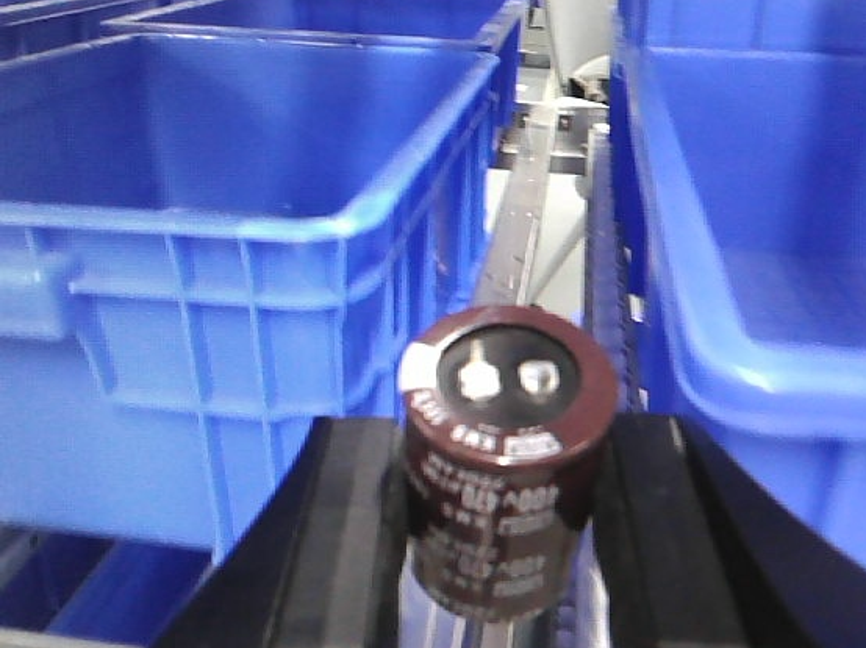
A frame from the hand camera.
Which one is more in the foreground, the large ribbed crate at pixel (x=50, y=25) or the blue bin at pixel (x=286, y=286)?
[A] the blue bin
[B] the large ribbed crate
A
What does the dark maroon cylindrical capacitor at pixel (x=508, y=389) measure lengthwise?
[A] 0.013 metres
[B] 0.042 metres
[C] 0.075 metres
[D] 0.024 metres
B
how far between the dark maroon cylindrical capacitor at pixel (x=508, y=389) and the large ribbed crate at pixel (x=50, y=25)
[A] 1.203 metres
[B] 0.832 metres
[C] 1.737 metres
B
